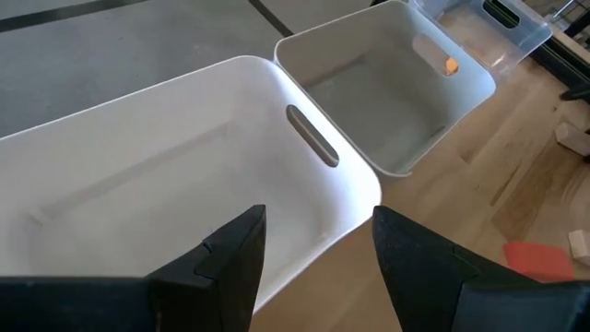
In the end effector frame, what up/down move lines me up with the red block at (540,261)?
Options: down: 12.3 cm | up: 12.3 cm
down: 12.3 cm
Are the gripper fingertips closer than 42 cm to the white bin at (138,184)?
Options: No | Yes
Yes
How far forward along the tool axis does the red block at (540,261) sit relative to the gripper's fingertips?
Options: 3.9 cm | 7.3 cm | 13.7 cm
13.7 cm
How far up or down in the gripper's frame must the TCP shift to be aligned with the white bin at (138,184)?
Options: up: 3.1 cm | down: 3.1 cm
down: 3.1 cm
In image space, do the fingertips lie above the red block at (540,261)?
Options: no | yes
yes
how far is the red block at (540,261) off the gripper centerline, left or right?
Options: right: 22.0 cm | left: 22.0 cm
right: 22.0 cm
